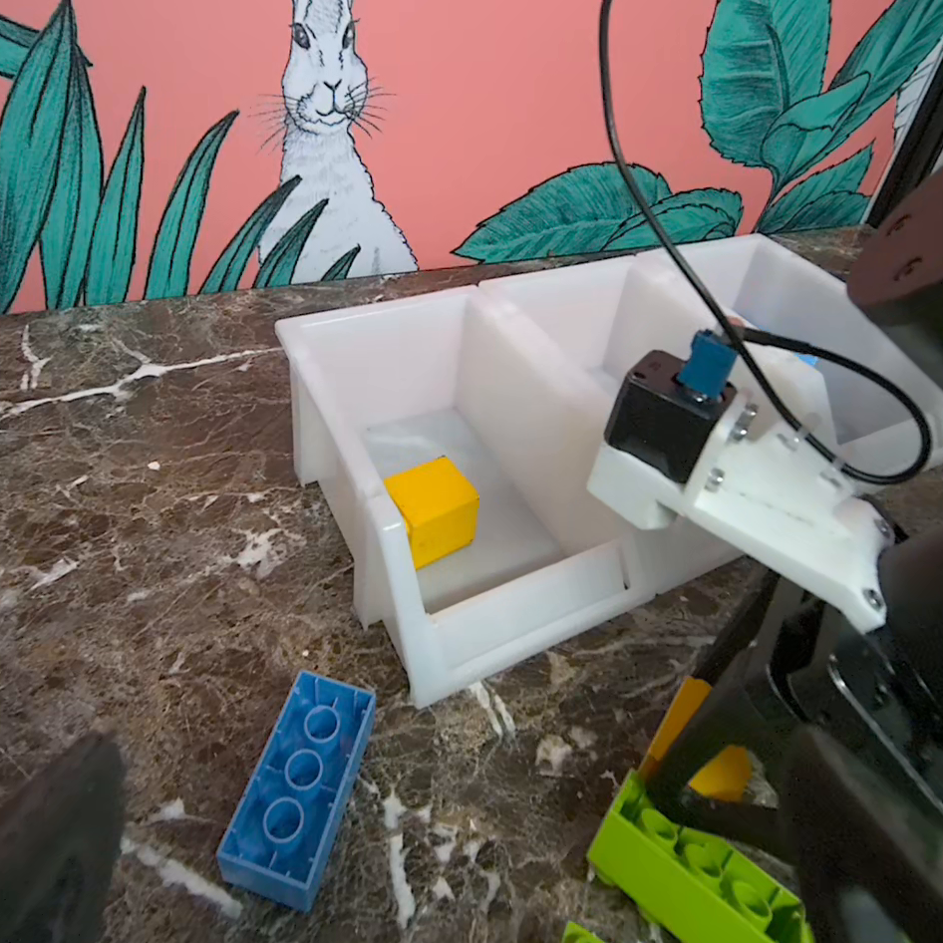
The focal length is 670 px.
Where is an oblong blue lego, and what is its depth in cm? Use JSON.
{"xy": [300, 806], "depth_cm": 22.6}
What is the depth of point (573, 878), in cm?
23.8
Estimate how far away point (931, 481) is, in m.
0.42
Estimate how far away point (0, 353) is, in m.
0.43
